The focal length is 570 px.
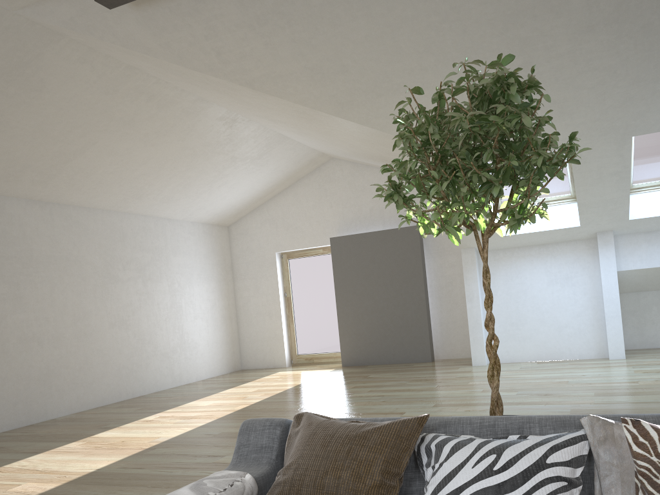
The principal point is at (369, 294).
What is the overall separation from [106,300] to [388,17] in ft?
19.0

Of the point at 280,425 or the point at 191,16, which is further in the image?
the point at 191,16

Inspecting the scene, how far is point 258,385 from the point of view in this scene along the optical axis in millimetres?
8450

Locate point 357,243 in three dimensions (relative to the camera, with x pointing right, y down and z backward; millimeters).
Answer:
(-208, -878, -9724)

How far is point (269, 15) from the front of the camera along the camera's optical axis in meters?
4.51

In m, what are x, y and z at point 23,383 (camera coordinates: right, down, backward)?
(-4.15, 1.07, -6.86)

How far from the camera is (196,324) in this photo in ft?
32.5

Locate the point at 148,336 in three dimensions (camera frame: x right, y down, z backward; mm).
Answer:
(-3411, 635, -8827)

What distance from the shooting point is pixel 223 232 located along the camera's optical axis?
10868 mm

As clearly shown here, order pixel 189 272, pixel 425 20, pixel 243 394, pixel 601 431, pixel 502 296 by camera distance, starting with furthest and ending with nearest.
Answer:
pixel 189 272 → pixel 502 296 → pixel 243 394 → pixel 425 20 → pixel 601 431

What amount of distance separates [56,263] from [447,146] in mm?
6875

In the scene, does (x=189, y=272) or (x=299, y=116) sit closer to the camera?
(x=299, y=116)

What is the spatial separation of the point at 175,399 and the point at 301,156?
14.4 ft

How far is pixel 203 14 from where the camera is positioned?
452 cm

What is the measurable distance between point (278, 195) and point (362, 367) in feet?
11.8

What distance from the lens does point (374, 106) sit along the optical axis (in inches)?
215

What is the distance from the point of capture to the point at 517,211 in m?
2.17

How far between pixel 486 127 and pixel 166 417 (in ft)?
18.5

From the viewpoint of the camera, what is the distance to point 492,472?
5.30 feet

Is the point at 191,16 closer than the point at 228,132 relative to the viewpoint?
Yes

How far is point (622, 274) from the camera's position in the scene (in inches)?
309

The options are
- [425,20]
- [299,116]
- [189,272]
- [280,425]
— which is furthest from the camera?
[189,272]

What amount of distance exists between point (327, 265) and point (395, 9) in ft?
21.0
